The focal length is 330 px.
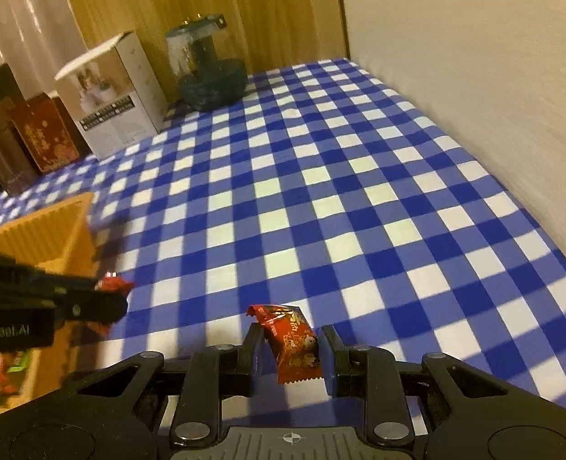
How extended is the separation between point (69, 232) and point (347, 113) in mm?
413

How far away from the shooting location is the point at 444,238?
276 millimetres

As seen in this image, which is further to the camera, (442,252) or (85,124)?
(85,124)

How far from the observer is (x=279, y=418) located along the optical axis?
19.9 cm

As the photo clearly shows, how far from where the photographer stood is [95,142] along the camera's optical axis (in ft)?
1.768

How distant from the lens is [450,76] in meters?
0.344

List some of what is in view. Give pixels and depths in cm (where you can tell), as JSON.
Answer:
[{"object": "orange basket", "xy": [42, 233], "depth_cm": 36.4}, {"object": "dark green lidded glass jar", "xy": [206, 69]}, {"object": "white carton", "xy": [110, 105], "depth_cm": 49.9}, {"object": "plain wall", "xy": [519, 96], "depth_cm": 24.0}]

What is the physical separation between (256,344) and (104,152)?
578mm

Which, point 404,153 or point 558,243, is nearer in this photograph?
point 558,243

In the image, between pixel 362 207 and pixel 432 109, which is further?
pixel 432 109

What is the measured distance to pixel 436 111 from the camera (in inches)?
16.03

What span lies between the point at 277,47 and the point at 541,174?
558 mm

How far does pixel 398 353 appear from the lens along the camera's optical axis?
0.701 ft

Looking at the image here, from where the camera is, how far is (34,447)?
4.0 centimetres

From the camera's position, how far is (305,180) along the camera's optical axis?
0.374m

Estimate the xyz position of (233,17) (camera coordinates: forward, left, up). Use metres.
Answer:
(0.565, 0.099, 0.416)

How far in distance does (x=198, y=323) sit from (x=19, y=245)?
0.317 meters

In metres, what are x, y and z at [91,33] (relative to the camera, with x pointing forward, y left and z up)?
(0.510, 0.378, 0.393)
